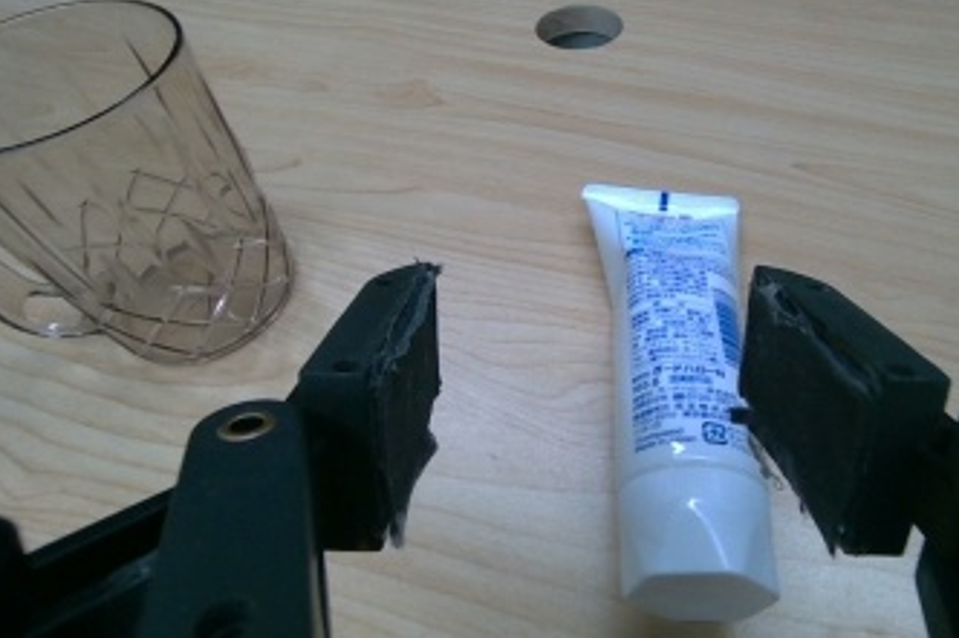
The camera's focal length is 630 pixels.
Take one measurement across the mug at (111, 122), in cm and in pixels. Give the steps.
True span ≈ 10.8 cm
Opposite edges: (111, 1), (111, 336)
Span in the image = 336 - 1 = 335 px
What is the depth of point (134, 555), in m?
0.06
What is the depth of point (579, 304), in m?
0.23
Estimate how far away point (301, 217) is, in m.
0.27
